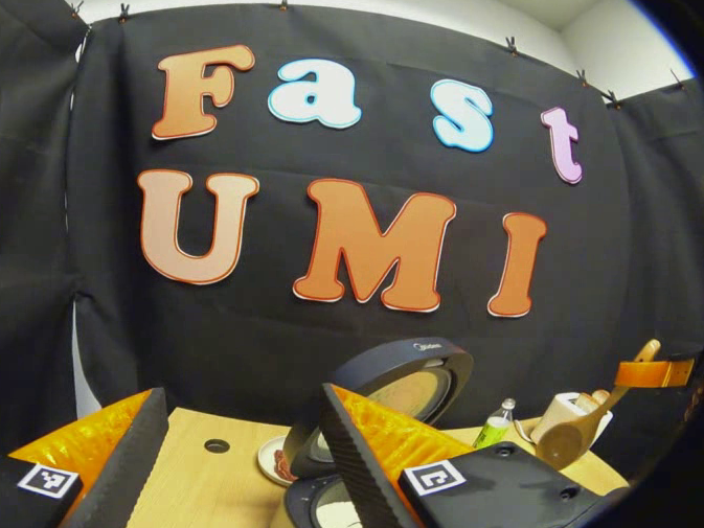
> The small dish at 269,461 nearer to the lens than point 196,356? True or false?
True.
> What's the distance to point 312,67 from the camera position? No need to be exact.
75 cm.
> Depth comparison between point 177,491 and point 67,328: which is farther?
Point 67,328.
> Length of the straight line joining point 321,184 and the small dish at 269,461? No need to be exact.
71 cm.
